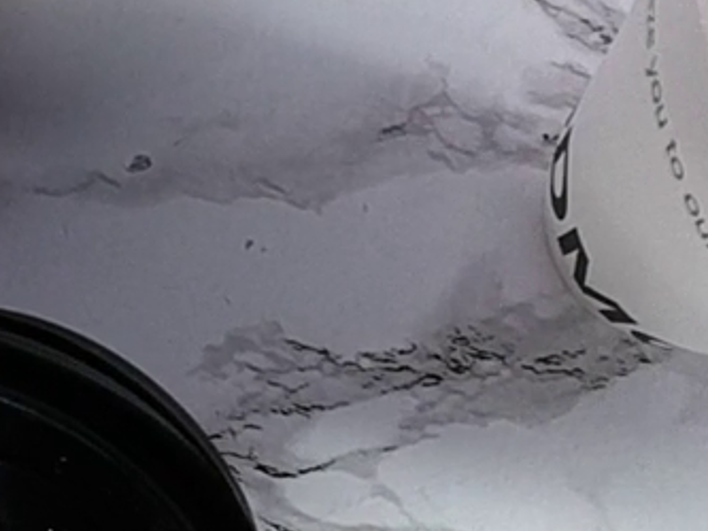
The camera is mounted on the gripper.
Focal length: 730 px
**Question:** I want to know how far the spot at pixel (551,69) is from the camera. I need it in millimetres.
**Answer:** Around 180 mm.

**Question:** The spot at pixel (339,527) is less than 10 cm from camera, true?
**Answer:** No.

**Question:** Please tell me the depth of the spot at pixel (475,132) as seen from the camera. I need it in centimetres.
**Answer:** Maybe 17.7 cm.

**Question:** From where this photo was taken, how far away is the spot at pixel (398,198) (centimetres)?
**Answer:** The depth is 17.4 cm.

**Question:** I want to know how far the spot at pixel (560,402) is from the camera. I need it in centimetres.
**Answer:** It's about 16.9 cm away.

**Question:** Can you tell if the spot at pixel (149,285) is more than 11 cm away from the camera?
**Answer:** Yes.

